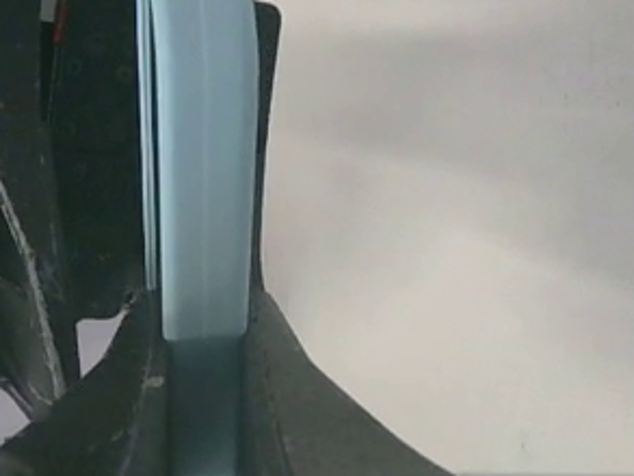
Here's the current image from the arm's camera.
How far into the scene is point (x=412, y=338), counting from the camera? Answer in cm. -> 46.1 cm
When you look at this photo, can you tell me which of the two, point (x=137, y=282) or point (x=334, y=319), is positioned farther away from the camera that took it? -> Point (x=334, y=319)
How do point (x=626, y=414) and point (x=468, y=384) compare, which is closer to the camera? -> Point (x=626, y=414)
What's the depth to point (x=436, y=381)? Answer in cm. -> 44.7 cm
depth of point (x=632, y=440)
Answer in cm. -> 34.4 cm
